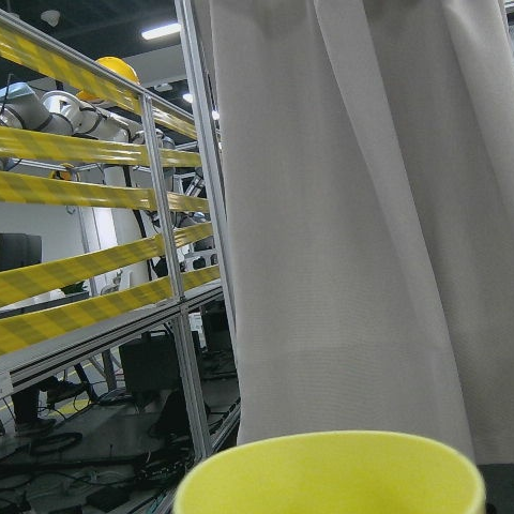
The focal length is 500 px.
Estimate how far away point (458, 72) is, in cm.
73.8
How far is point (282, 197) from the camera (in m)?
0.84
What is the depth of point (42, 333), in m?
1.36
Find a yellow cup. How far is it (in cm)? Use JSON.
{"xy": [320, 471], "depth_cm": 16.7}
